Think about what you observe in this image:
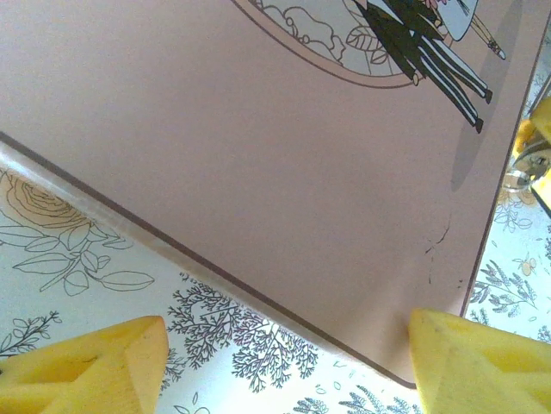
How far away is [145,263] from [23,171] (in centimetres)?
9.0

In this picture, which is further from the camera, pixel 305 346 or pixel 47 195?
pixel 305 346

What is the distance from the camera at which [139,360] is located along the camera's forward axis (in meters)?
0.08

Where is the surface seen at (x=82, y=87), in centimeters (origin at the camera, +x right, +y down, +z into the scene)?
(-4.1, -2.5, 6.9)

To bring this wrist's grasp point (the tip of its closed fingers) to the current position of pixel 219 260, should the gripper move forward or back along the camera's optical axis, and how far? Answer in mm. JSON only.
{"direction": "back", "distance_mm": 20}

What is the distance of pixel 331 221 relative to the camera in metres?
0.09

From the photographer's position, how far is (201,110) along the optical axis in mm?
76

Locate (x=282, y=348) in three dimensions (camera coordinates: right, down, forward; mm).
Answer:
(2, 71, 167)

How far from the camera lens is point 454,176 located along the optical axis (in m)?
0.11

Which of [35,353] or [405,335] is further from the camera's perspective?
[405,335]

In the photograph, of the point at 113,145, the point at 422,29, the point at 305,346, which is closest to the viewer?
the point at 113,145

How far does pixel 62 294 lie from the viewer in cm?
13.1

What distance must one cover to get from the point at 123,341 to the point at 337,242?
56mm

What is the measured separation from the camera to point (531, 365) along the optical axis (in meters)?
0.07

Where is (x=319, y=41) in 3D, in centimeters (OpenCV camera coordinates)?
(1.2, -4.6, 9.3)

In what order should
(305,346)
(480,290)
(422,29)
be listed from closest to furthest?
(422,29) < (305,346) < (480,290)

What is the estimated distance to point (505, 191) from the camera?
267 mm

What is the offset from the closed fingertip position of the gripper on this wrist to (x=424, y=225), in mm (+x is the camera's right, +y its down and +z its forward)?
(42, -29, 8)

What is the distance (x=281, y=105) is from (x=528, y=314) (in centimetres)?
28.2

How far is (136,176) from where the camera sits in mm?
69

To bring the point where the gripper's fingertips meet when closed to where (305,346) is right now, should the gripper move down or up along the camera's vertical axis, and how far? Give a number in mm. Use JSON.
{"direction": "down", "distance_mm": 37}

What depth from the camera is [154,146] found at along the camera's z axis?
0.234ft

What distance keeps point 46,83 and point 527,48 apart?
0.17 m

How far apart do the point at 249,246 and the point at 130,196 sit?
0.03 meters

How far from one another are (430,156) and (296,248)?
0.06 meters

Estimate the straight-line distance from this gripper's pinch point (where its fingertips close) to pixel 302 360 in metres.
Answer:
0.09
